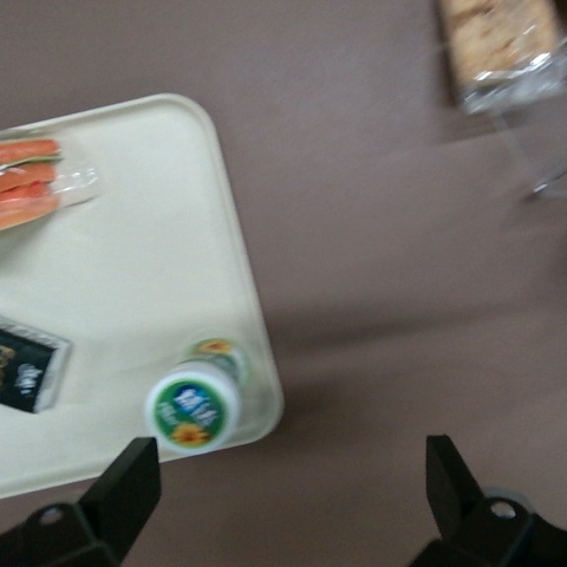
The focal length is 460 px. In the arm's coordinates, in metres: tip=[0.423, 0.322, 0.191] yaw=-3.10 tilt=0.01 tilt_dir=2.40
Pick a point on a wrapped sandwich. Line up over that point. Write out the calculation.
Wrapped sandwich: at (7, 190)
Going straight down, the gripper lands at: (311, 316)
Gap right in the image ≈ -0.195 m
Gap up in the image ≈ 0.099 m
Image right, in the arm's axes = (cos(yaw), sin(yaw)) = (cos(-3.10), sin(-3.10)) = (-0.999, -0.042)
Image up, in the arm's axes = (-sin(yaw), cos(yaw)) = (0.042, -0.999)
Move = gap right * image right + gap up * image up = -0.195 * (-0.999, -0.042) + 0.099 * (0.042, -0.999) = (0.199, -0.091) m
Target = tip + move = (0.423, 0.322) + (0.199, -0.091) = (0.622, 0.231) m
Distance to move = sqrt(0.199^2 + (-0.091)^2) = 0.219 m
Lined up before moving (within 0.02 m)? 0.219 >= 0.02, so no
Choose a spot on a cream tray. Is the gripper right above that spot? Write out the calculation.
Cream tray: at (168, 272)
Going straight down, the gripper lands at: (311, 316)
Gap right in the image ≈ -0.106 m
Gap up in the image ≈ 0.038 m
Image right, in the arm's axes = (cos(yaw), sin(yaw)) = (cos(-3.10), sin(-3.10)) = (-0.999, -0.042)
Image up, in the arm's axes = (-sin(yaw), cos(yaw)) = (0.042, -0.999)
Move = gap right * image right + gap up * image up = -0.106 * (-0.999, -0.042) + 0.038 * (0.042, -0.999) = (0.107, -0.034) m
Target = tip + move = (0.423, 0.322) + (0.107, -0.034) = (0.530, 0.288) m
Distance to move = sqrt(0.107^2 + (-0.034)^2) = 0.112 m
Lined up (within 0.02 m)? 0.112 >= 0.02, so no
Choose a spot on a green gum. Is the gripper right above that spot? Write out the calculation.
Green gum: at (193, 408)
Going straight down, the gripper lands at: (311, 316)
Gap right in the image ≈ -0.070 m
Gap up in the image ≈ -0.036 m
Image right, in the arm's axes = (cos(yaw), sin(yaw)) = (cos(-3.10), sin(-3.10)) = (-0.999, -0.042)
Image up, in the arm's axes = (-sin(yaw), cos(yaw)) = (0.042, -0.999)
Move = gap right * image right + gap up * image up = -0.070 * (-0.999, -0.042) + (-0.036) * (0.042, -0.999) = (0.068, 0.039) m
Target = tip + move = (0.423, 0.322) + (0.068, 0.039) = (0.491, 0.361) m
Distance to move = sqrt(0.068^2 + 0.039^2) = 0.078 m
Lined up (within 0.02 m)? 0.078 >= 0.02, so no
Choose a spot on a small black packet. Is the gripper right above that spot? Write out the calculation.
Small black packet: at (1, 363)
Going straight down, the gripper lands at: (311, 316)
Gap right in the image ≈ -0.220 m
Gap up in the image ≈ -0.021 m
Image right, in the arm's axes = (cos(yaw), sin(yaw)) = (cos(-3.10), sin(-3.10)) = (-0.999, -0.042)
Image up, in the arm's axes = (-sin(yaw), cos(yaw)) = (0.042, -0.999)
Move = gap right * image right + gap up * image up = -0.220 * (-0.999, -0.042) + (-0.021) * (0.042, -0.999) = (0.219, 0.030) m
Target = tip + move = (0.423, 0.322) + (0.219, 0.030) = (0.642, 0.352) m
Distance to move = sqrt(0.219^2 + 0.030^2) = 0.221 m
Lined up (within 0.02 m)? 0.221 >= 0.02, so no
